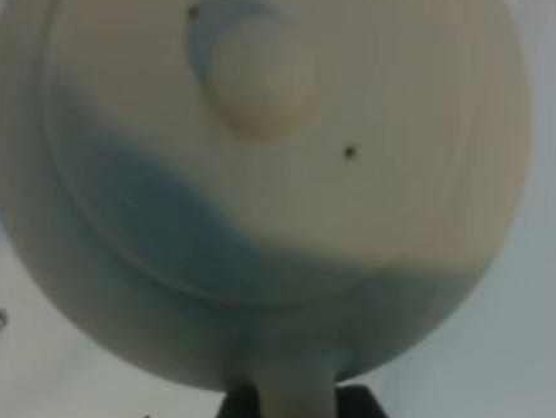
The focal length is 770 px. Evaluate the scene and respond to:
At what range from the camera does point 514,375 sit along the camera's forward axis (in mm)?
462

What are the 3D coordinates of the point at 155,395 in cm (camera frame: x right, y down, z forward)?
(-5.1, 7.8, 32.1)

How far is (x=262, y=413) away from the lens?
104mm

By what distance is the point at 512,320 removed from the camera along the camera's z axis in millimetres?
453

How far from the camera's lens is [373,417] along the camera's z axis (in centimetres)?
10.2

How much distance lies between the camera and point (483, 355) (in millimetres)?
473

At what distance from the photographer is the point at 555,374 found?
445 millimetres

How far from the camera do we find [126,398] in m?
0.305

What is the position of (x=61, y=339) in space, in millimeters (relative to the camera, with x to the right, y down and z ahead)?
(-74, 44, 262)

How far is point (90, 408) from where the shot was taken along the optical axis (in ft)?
0.950

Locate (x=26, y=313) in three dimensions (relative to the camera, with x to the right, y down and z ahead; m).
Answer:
(-0.080, 0.033, 0.243)

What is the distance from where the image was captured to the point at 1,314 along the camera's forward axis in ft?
0.774
